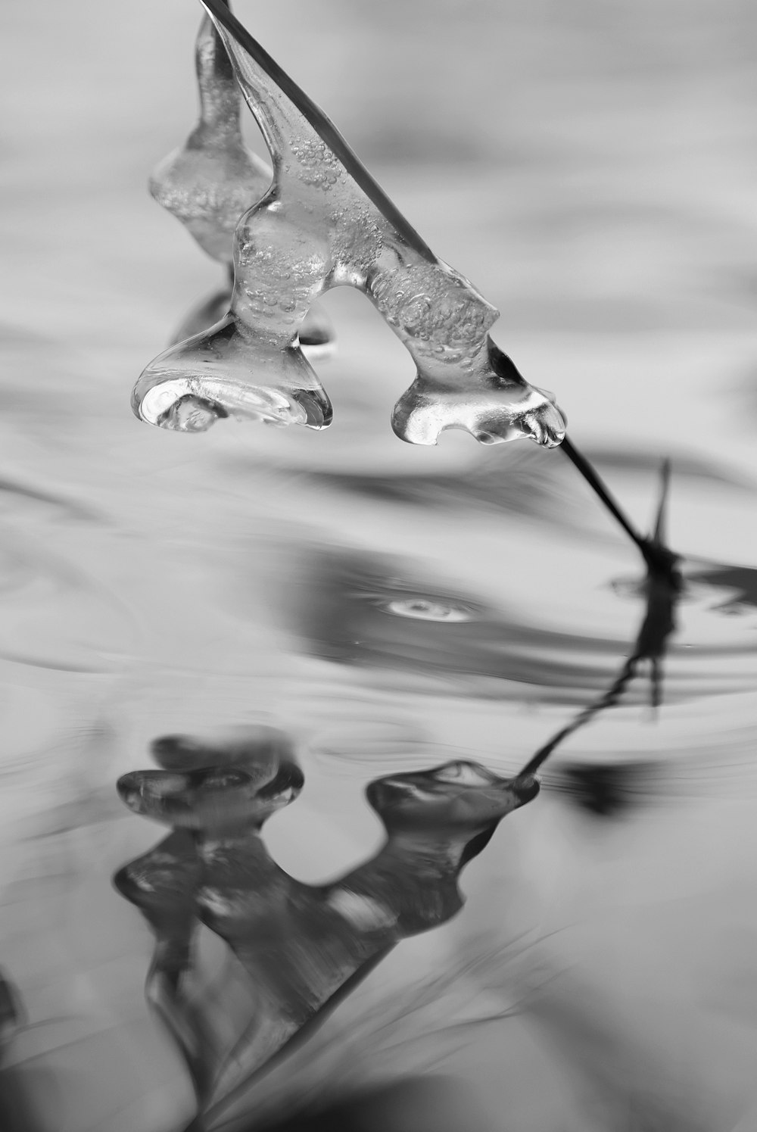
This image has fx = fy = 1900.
> Point (693, 456) and the translucent ice lobe @ (213, 159): distance (mm)? Reply in plain English.
It's about 93 mm.
> What's the camera depth reading for point (48, 556) (mm)? Reply in plain English.
Roughly 271 mm.
> Is the translucent ice lobe @ (213, 159) less than 200 mm out from the lens?
No
> the dark stem @ (605, 497) vs point (722, 852), which is further away
Reply in plain English.
The dark stem @ (605, 497), it's more distant.
> For this image, determine the depth of point (693, 456). (in mm) Reply in plain English.
Roughly 311 mm from the viewpoint.
> Now find how far the dark stem @ (605, 497) is from point (722, 852). (in mm) Reply in plain English.
I get 58 mm.
> how far is it point (472, 600) to point (48, 556)
(in mm) Reply in plain English.
roughly 61 mm
> What distance separates point (472, 600) from the camera (mm)? Reply in plain English.
The camera is 265 mm from point (472, 600).
